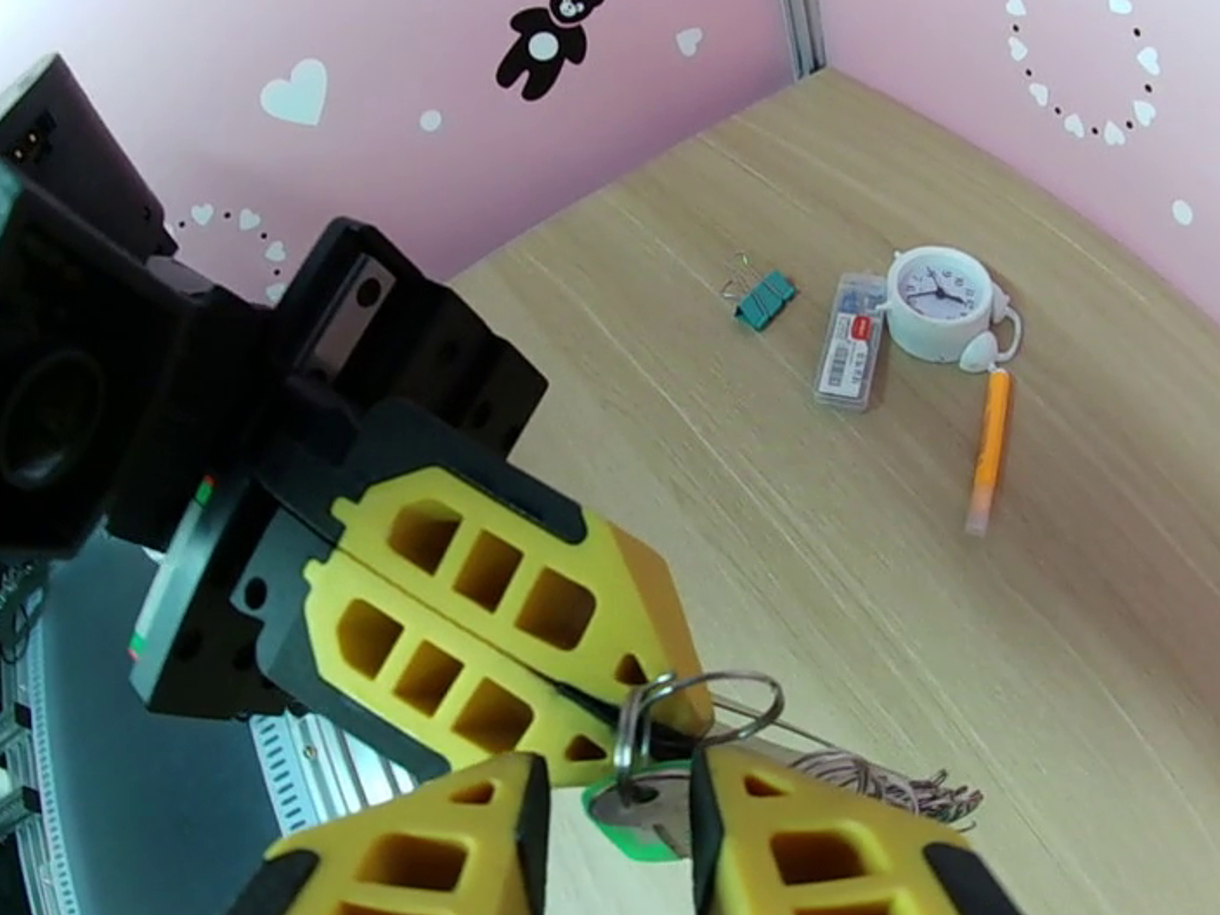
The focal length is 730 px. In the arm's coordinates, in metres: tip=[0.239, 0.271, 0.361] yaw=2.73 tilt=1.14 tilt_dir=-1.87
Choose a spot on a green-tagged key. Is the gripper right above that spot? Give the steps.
Green-tagged key: pixel (643, 824)
Where the gripper would land: (632, 783)
Offset right in the image ≈ -0.003 m
Offset up in the image ≈ -0.005 m
Image right, in the arm's axes = (cos(yaw), sin(yaw)) = (cos(2.73), sin(2.73)) = (-0.916, 0.400)
Image up, in the arm's axes = (-sin(yaw), cos(yaw)) = (-0.400, -0.916)
Move = offset right × image right + offset up × image up = -0.003 × (-0.916, 0.400) + (-0.005) × (-0.400, -0.916) = (0.005, 0.003) m
New position = tip + move = (0.239, 0.271) + (0.005, 0.003) = (0.244, 0.274) m
Distance to move = √(0.005² + 0.003²) = 0.006 m
Lined up (within 0.02 m)? 0.006 < 0.02, so yes
